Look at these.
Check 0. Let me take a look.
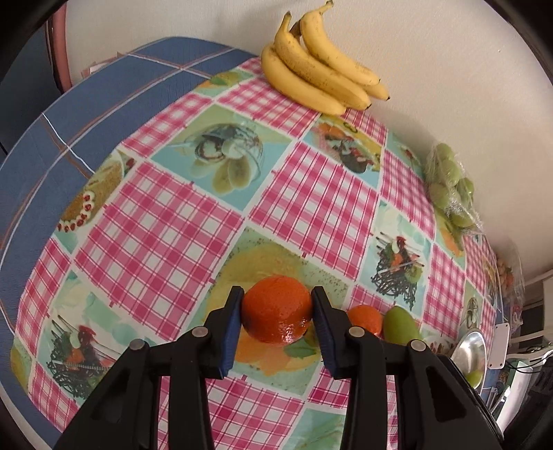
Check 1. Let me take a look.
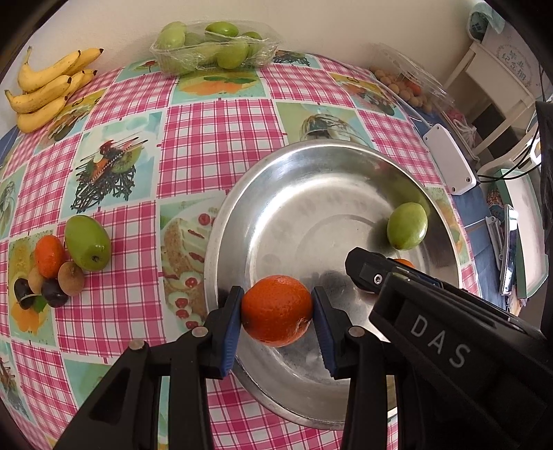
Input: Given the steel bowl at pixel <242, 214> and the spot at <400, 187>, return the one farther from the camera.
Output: The spot at <400, 187> is more distant.
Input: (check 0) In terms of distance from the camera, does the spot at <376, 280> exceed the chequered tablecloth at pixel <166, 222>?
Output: yes
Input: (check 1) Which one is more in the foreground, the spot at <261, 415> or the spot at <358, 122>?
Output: The spot at <261, 415> is in front.
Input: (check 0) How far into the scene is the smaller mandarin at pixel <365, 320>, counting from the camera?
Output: That's 6.2 in.
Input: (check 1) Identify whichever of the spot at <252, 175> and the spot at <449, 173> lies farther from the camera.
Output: The spot at <449, 173>, by depth.
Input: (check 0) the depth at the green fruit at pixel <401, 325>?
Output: It's 6.6 in away.
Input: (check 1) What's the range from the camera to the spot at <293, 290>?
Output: I'd say 4.2 in.
